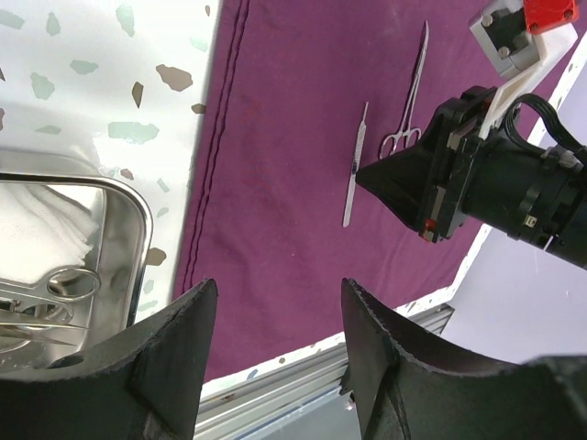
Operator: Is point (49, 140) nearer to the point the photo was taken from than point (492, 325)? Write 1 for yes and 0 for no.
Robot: 1
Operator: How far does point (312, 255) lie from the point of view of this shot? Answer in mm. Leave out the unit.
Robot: 347
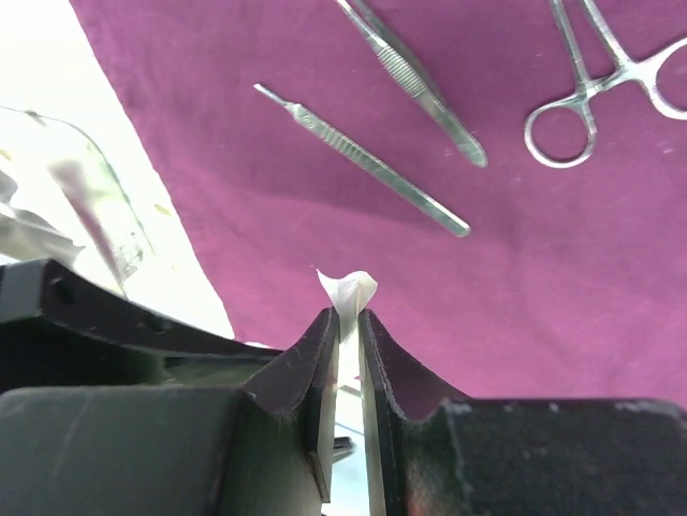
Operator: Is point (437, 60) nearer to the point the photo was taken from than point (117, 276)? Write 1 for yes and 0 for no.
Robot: 1
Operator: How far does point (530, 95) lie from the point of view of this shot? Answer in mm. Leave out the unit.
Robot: 155
